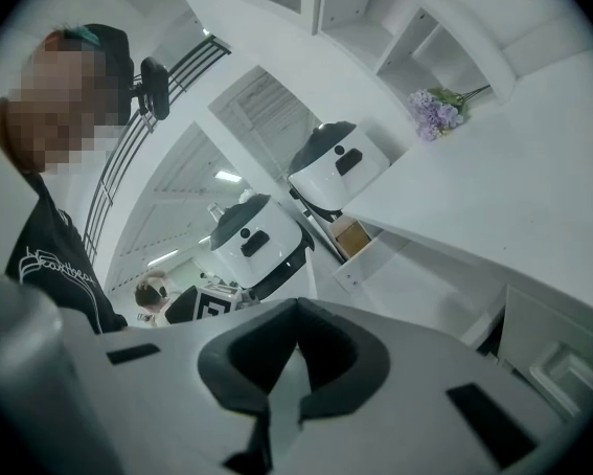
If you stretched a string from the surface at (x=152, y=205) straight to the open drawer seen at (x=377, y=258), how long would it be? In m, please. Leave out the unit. 3.389
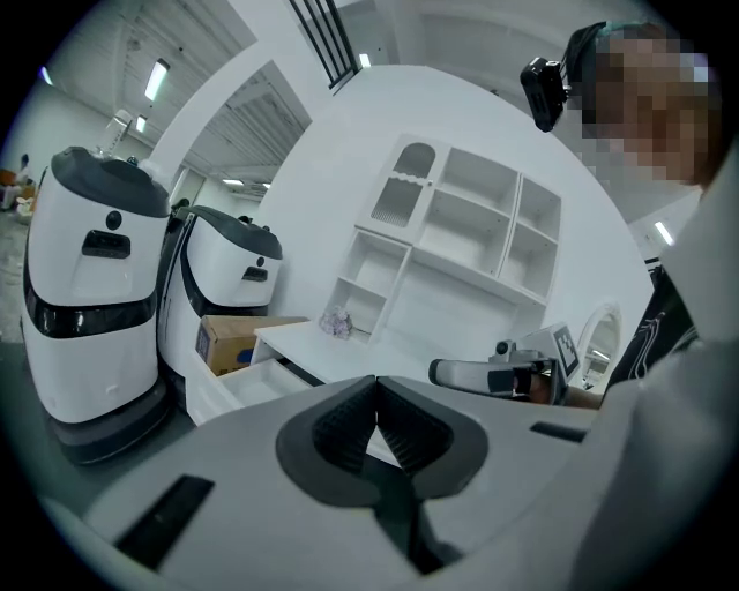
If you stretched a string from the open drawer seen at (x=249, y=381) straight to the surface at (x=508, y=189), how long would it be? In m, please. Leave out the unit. 1.501
